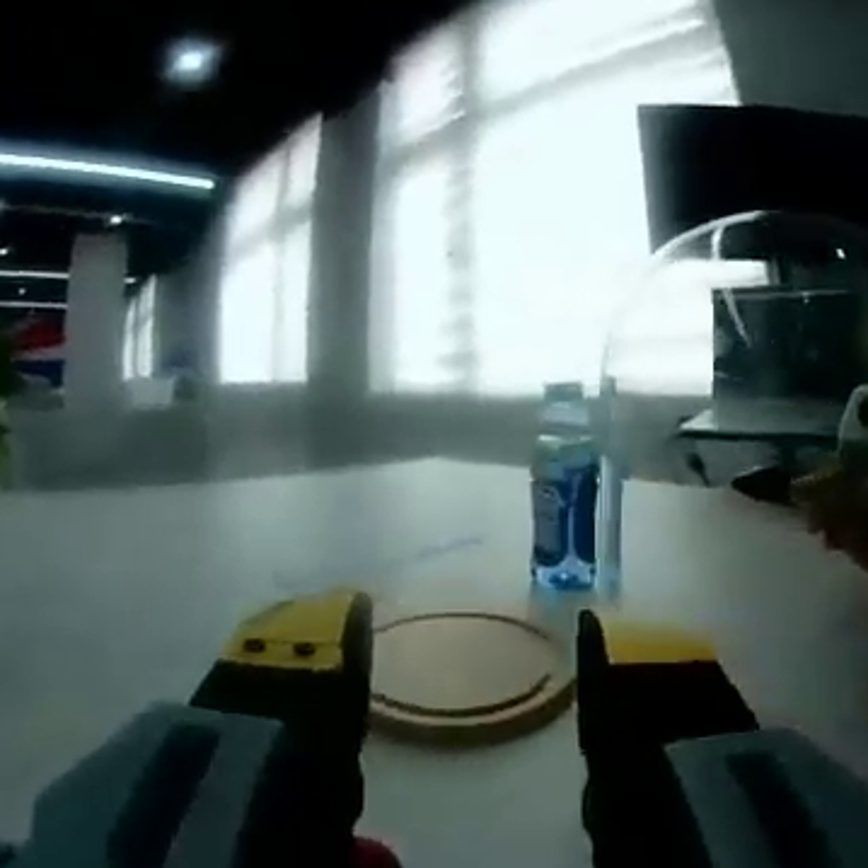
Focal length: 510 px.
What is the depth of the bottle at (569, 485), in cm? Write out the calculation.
True span ≈ 6.2 cm
Edge pixels: (533, 485), (595, 485)
Span in the image = 595 - 533 = 62 px
Depth = focal length · true span / span in the image = 510 · 6.2 / 62 = 51.0 cm
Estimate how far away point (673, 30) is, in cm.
142.4
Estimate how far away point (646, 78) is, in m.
1.512
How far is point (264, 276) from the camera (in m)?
3.318
